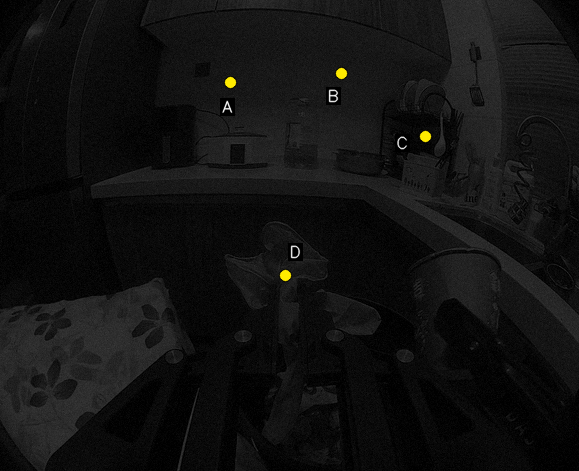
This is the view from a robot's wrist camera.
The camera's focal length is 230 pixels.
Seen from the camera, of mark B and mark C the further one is mark B.
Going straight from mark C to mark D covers 1.044 meters.
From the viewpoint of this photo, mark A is 0.966 meters away.
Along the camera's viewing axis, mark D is 0.119 meters out.
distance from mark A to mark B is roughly 0.606 meters
